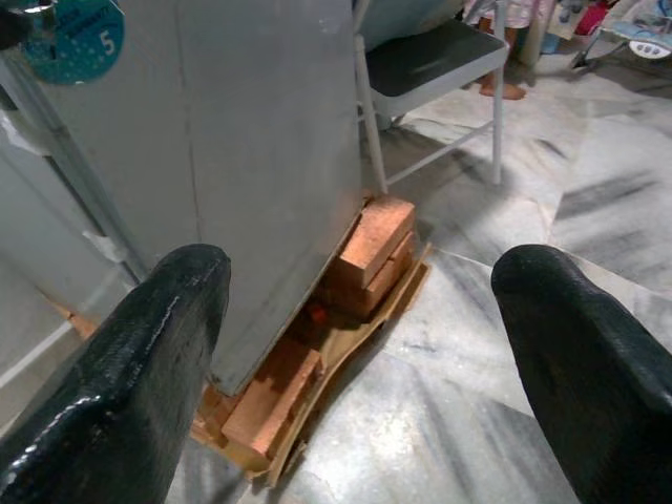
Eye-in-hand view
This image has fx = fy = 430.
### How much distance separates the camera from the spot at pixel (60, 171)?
The spot at pixel (60, 171) sits about 30.7 centimetres away.

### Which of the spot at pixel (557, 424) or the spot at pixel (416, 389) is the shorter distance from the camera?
The closer one is the spot at pixel (557, 424).

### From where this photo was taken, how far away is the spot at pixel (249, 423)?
That's 73.1 centimetres.

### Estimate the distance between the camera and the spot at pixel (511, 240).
About 103.2 centimetres.

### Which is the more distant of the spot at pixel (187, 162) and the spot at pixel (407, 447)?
My answer is the spot at pixel (407, 447).

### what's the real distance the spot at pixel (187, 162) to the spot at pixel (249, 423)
It's about 51.1 centimetres.

